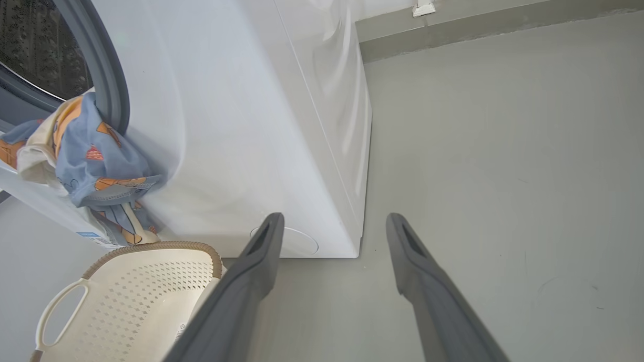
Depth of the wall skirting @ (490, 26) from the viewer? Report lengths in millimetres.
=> 685 mm from the camera.
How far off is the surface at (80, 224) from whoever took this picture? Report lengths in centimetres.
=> Roughly 46.7 cm.
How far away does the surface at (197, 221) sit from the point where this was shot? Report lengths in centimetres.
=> I'd estimate 38.3 cm.
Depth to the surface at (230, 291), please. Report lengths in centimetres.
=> Roughly 7.1 cm from the viewpoint.
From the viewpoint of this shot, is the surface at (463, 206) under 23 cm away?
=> no
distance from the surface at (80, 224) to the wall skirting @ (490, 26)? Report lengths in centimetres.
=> The distance is about 106.1 cm.
